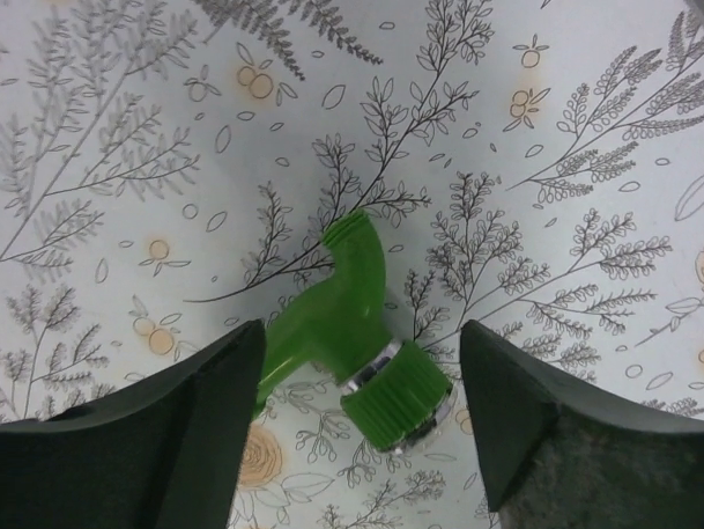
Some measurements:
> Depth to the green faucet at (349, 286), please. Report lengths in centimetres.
Relative to the camera, the green faucet at (349, 286) sits at a depth of 16.0 cm.
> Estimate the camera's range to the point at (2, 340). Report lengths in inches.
The distance between the lens and the point at (2, 340) is 8.3 in.
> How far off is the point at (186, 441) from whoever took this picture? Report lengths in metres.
The camera is separated from the point at (186, 441) by 0.082 m.
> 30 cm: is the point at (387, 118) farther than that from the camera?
no
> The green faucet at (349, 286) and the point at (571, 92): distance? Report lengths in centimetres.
The green faucet at (349, 286) and the point at (571, 92) sit about 10.2 cm from each other.
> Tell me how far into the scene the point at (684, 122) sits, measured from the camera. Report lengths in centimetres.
The z-distance from the camera to the point at (684, 122) is 15.2 cm.
